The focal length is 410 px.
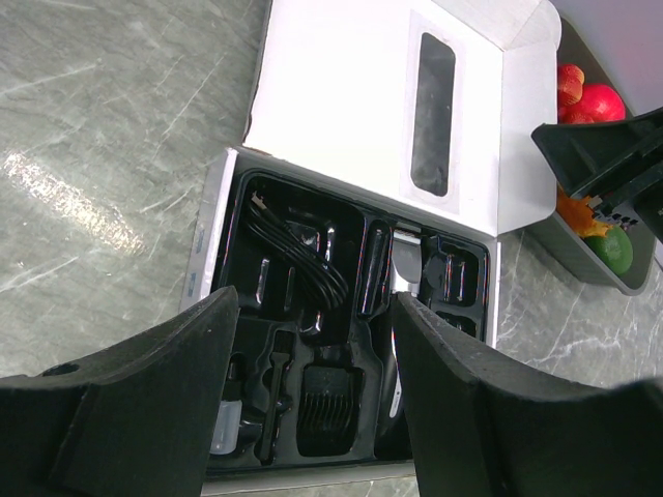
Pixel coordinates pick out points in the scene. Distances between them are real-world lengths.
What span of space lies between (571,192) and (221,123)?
0.277 meters

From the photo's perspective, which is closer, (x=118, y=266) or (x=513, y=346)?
(x=118, y=266)

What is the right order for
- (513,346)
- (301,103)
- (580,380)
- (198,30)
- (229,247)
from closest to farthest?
(229,247) → (301,103) → (198,30) → (513,346) → (580,380)

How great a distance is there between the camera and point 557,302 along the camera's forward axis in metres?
0.543

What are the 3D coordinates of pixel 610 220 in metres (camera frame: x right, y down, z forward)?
(0.220, -0.024, 0.314)

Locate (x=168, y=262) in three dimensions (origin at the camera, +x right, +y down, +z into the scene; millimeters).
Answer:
(-115, 8, 287)

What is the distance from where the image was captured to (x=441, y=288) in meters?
0.364

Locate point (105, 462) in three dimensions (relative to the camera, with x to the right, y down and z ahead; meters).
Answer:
(-0.037, 0.035, 0.066)

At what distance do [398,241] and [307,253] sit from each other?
9.0cm

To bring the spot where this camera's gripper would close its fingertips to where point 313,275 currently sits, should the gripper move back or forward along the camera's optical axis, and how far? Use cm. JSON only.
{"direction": "forward", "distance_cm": 14.8}

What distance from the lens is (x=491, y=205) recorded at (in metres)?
0.386

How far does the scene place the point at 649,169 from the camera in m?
0.277

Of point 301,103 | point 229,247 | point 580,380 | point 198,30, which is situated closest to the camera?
point 229,247

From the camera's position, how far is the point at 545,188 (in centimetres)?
35.8

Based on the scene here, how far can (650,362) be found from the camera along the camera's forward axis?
67.5cm

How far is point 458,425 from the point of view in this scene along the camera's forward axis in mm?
74

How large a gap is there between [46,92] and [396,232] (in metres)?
0.270

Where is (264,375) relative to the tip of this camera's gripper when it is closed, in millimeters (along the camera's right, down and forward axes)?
(-36, 63, 113)

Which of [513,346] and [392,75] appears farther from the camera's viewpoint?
[513,346]

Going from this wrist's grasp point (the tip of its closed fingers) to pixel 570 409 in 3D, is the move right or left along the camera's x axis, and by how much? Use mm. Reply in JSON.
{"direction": "right", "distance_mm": 32}

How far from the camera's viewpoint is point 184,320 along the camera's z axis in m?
0.109

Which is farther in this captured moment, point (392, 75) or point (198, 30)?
point (392, 75)

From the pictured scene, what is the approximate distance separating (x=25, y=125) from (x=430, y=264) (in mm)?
314

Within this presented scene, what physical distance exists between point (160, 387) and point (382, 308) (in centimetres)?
25.1

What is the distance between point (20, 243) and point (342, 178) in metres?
0.210

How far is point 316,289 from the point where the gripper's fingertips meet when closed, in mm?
149

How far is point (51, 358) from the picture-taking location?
0.809 ft
